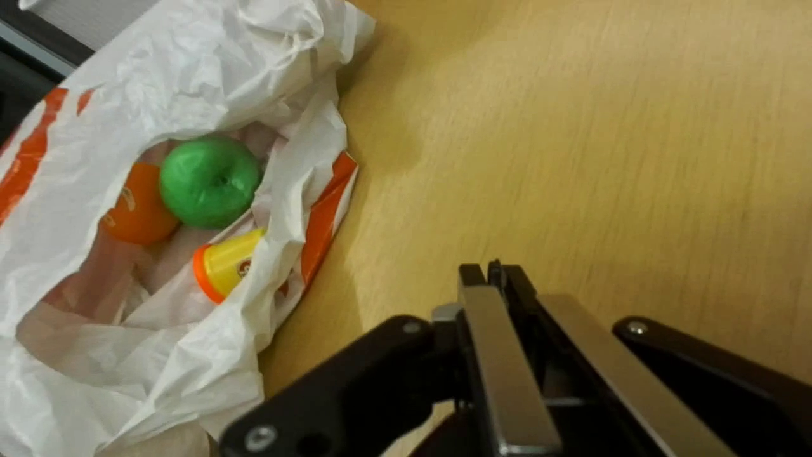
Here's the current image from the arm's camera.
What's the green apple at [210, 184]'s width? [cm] 8.1cm.
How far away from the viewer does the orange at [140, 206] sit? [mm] 418mm.
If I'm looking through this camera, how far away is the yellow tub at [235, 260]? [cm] 34.9cm.
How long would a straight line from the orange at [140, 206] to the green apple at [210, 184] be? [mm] 97mm.
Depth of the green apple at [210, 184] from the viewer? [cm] 37.1cm.
